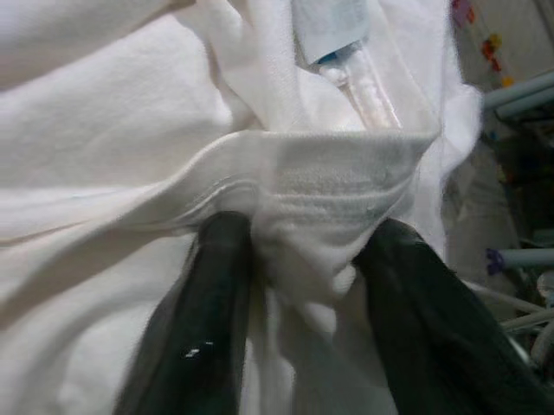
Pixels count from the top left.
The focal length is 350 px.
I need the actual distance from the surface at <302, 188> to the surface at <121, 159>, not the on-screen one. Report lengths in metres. It's about 0.042 metres.
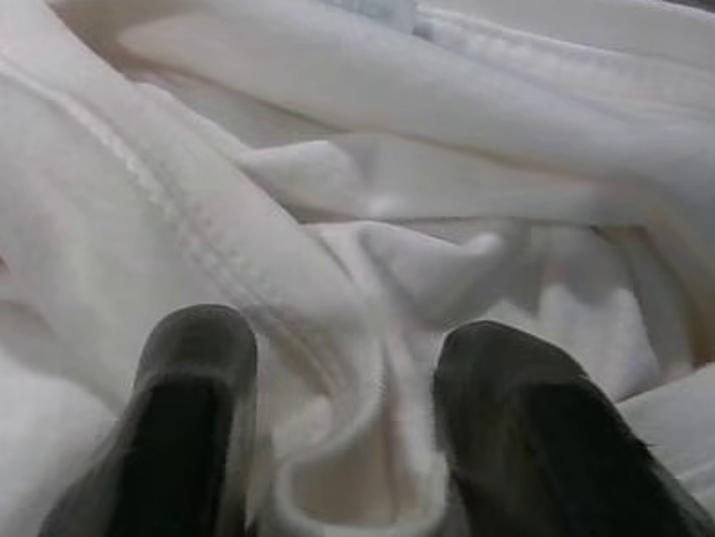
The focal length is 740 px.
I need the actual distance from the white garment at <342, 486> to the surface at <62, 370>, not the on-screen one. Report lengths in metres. It's about 0.048 metres.
